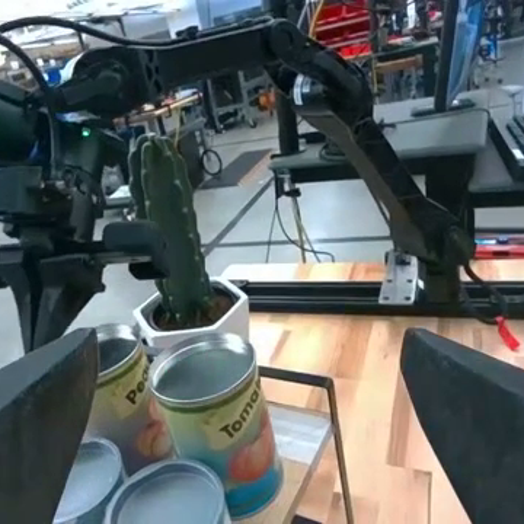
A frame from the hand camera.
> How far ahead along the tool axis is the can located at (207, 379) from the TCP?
14.1 centimetres.
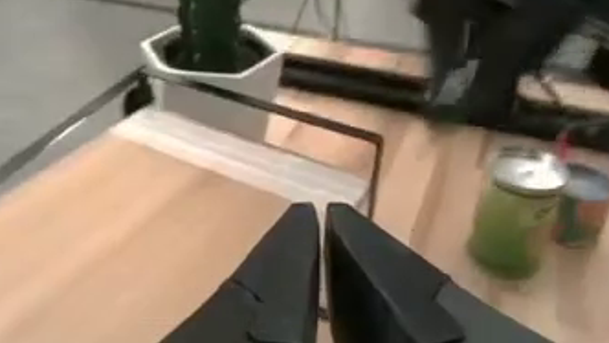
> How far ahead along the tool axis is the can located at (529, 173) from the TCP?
35.6 centimetres.
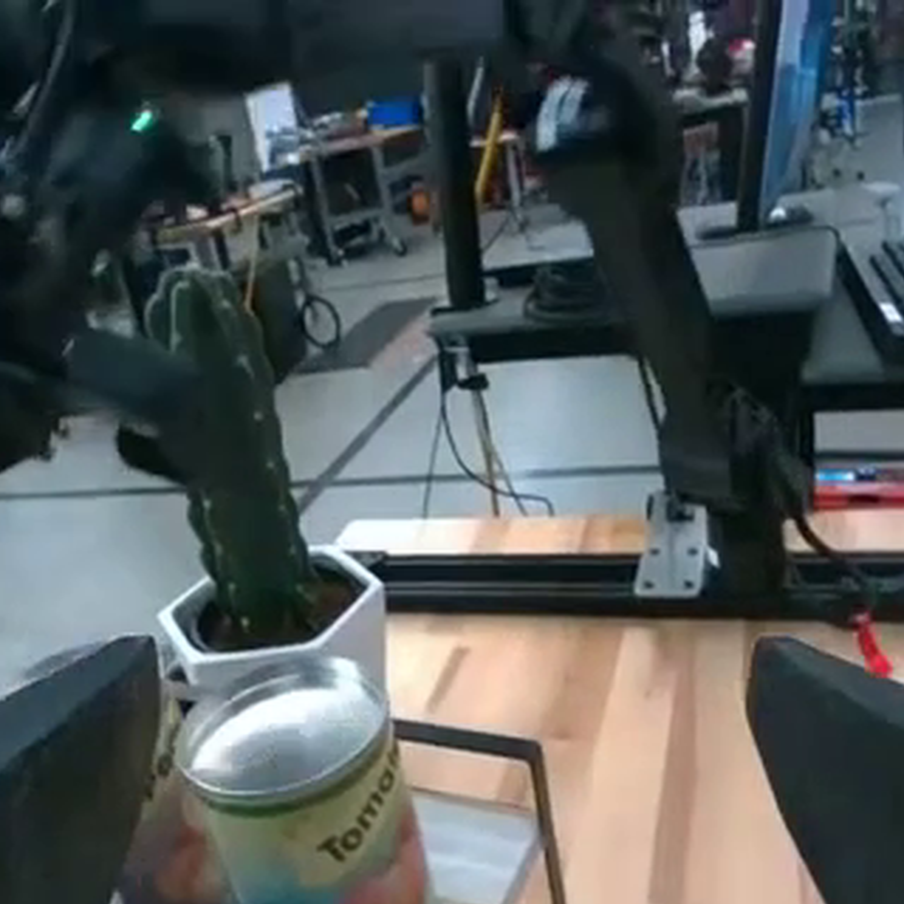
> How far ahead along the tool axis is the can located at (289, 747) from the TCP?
13.6 centimetres.
